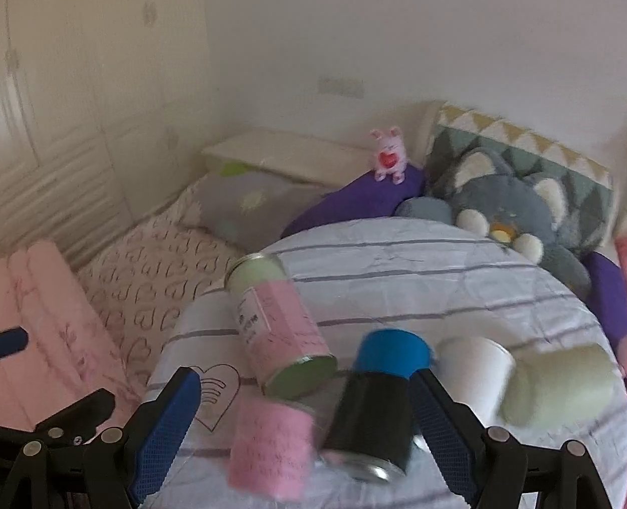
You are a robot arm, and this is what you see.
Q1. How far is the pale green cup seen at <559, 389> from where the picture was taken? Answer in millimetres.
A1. 177 mm

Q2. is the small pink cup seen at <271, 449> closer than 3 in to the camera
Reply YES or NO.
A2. NO

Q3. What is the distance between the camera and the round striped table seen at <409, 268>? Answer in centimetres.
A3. 38.0 cm

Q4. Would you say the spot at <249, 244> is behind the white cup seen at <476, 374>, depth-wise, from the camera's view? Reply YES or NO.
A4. YES

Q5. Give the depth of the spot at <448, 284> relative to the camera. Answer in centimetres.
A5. 35.6 cm

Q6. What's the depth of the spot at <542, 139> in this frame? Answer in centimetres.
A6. 78.3 cm

